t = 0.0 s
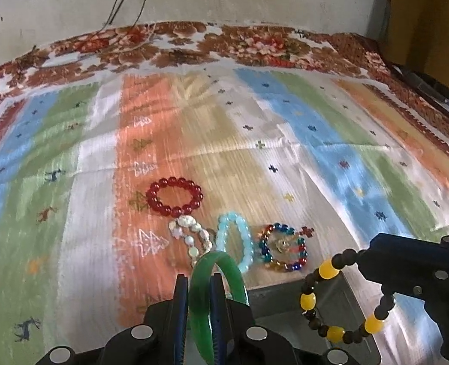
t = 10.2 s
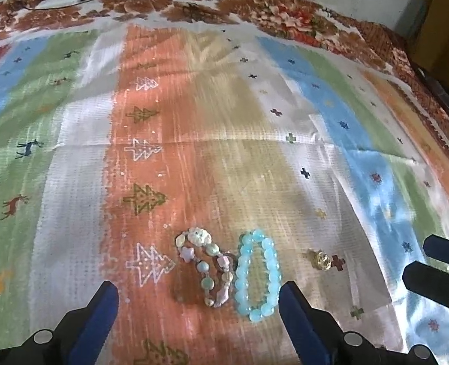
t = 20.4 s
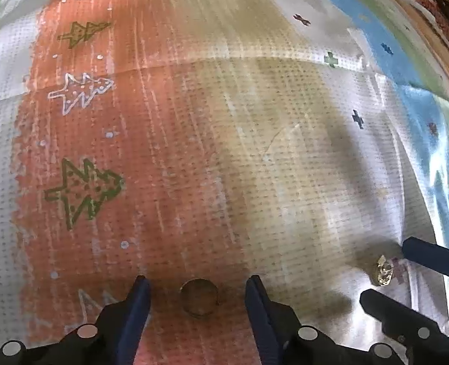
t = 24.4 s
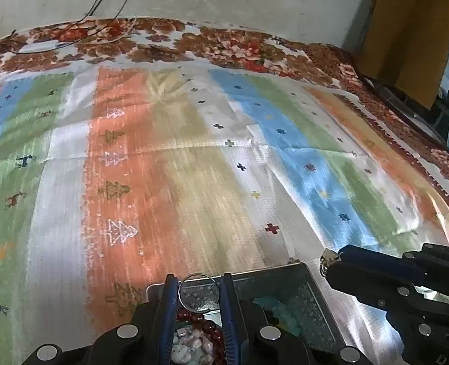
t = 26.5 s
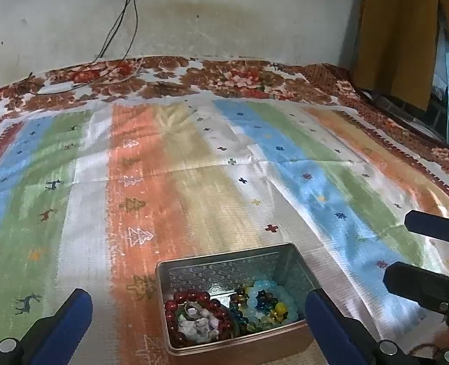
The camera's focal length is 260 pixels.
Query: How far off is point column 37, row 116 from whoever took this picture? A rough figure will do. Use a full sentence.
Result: From where the picture was taken, point column 37, row 116 is about 0.65 m away.
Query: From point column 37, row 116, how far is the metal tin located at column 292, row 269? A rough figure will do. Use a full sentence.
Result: Between point column 37, row 116 and the metal tin located at column 292, row 269, the distance is 0.82 m.
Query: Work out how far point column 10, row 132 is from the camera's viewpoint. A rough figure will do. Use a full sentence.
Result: From the look of it, point column 10, row 132 is 0.56 m from the camera.
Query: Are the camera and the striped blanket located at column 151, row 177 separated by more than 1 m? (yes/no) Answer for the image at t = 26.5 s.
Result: No.
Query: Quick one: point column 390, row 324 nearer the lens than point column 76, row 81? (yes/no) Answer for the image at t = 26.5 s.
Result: Yes.
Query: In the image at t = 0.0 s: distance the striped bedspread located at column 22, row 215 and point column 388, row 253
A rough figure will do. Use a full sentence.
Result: The vector from the striped bedspread located at column 22, row 215 to point column 388, row 253 has a length of 0.40 m.
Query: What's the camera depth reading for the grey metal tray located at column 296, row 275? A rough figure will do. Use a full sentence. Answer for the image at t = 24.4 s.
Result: Relative to the camera, the grey metal tray located at column 296, row 275 sits at a depth of 0.22 m.
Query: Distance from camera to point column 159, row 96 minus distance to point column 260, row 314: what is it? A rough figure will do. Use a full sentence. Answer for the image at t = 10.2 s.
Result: Point column 159, row 96 is farther from the camera than point column 260, row 314 by 0.15 m.
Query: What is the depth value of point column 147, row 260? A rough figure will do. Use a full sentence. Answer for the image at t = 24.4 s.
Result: The distance from the camera to point column 147, row 260 comes out to 0.26 m.
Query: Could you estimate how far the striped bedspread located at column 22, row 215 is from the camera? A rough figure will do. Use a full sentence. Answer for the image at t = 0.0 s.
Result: The striped bedspread located at column 22, row 215 appears at a camera distance of 0.29 m.
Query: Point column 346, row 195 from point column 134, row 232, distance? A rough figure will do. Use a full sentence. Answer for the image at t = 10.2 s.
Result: The distance separating point column 346, row 195 and point column 134, row 232 is roughly 0.26 m.
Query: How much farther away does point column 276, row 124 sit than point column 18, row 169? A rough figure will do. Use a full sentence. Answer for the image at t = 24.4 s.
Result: Point column 276, row 124 is more remote from the camera than point column 18, row 169 by 0.26 m.
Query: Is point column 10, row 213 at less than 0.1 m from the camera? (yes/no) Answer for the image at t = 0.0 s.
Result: No.
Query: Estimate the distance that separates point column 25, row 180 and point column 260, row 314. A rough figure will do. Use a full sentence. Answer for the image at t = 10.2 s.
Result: The distance from point column 25, row 180 to point column 260, row 314 is 0.27 m.
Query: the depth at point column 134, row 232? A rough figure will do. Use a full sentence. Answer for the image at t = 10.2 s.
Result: Point column 134, row 232 lies at roughly 0.22 m from the camera.
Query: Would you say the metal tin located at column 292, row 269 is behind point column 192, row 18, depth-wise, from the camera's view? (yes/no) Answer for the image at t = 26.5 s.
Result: No.
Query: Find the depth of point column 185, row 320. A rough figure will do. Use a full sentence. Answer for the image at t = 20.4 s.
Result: The distance between the lens and point column 185, row 320 is 0.11 m.
